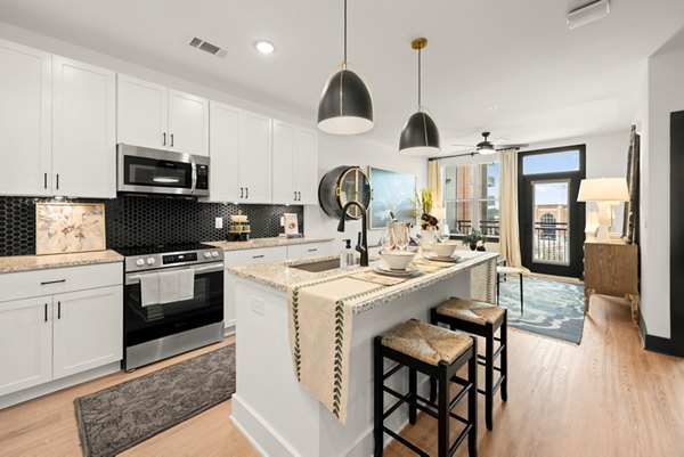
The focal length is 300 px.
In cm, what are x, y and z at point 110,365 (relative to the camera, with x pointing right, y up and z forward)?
(-186, -110, 243)

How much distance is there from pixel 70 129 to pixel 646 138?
5093mm

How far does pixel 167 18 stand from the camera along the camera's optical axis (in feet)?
7.34

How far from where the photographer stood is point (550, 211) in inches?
239

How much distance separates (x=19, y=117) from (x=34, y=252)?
1061 mm

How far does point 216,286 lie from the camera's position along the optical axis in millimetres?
2959

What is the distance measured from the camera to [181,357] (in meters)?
2.71

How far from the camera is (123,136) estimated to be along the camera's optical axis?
2650mm

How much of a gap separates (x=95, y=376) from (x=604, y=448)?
3436 millimetres

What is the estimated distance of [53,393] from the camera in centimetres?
217

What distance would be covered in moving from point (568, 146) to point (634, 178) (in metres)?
2.57

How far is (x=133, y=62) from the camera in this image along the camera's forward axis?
289 cm

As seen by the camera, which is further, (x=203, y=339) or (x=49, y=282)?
(x=203, y=339)

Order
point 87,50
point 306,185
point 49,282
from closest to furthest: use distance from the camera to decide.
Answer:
point 49,282 → point 87,50 → point 306,185

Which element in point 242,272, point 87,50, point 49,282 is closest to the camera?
point 242,272

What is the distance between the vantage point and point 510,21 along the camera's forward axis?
2.26 m

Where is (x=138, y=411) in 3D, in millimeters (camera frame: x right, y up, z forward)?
(-1312, -1184, 1953)

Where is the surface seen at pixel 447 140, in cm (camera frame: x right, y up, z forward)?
(202, 168, 580)

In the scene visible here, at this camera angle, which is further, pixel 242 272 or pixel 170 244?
pixel 170 244

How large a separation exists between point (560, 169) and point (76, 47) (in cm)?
737

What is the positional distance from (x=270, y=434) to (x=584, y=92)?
4.69 meters

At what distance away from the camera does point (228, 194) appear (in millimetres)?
3363

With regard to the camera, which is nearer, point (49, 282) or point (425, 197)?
point (49, 282)
